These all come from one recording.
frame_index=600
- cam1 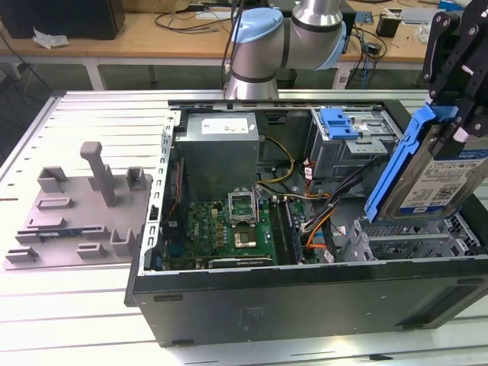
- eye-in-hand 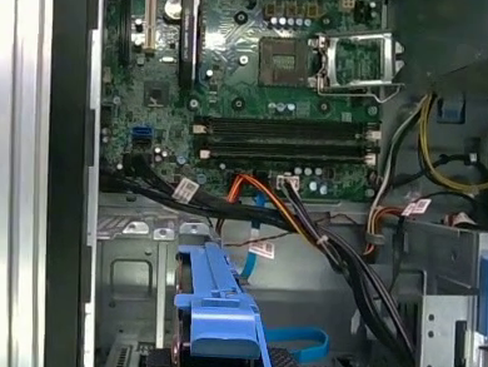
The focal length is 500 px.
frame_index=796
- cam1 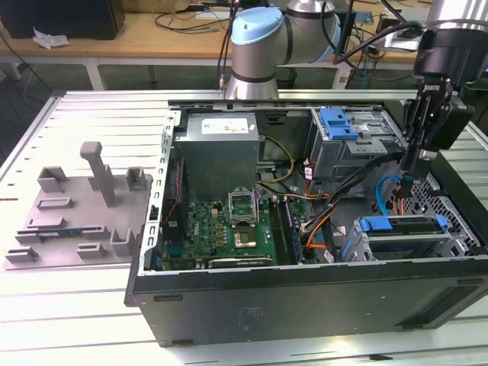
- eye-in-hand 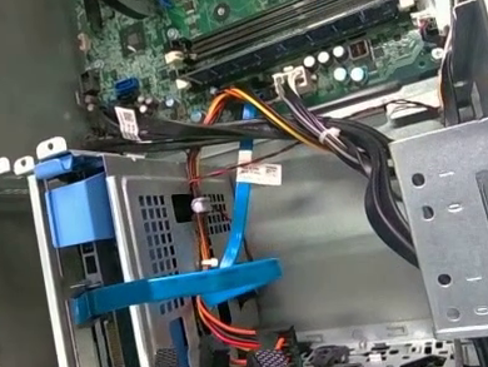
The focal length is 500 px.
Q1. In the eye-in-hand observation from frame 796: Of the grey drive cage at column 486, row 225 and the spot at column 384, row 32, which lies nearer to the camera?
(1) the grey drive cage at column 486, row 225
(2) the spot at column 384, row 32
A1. (1)

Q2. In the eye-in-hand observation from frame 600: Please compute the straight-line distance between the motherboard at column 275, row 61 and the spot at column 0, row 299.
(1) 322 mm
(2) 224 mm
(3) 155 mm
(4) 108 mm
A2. (1)

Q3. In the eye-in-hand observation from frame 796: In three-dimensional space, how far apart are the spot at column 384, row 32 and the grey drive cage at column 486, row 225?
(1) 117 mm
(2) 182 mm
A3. (2)

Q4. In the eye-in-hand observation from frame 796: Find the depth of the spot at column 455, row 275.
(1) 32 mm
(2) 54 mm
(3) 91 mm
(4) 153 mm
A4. (4)

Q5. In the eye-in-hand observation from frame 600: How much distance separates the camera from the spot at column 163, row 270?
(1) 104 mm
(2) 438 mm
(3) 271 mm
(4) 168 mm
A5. (2)

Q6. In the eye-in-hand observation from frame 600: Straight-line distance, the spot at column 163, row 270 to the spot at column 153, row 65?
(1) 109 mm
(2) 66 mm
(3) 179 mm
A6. (3)

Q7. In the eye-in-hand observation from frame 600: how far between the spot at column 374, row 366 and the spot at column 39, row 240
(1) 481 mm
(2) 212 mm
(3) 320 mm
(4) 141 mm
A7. (3)

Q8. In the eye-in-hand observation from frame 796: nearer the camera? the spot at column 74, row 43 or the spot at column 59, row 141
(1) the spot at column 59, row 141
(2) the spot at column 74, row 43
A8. (1)

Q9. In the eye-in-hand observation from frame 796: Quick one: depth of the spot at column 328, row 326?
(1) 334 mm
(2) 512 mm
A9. (1)

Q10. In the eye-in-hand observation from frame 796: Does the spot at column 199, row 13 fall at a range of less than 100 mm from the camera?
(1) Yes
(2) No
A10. (2)

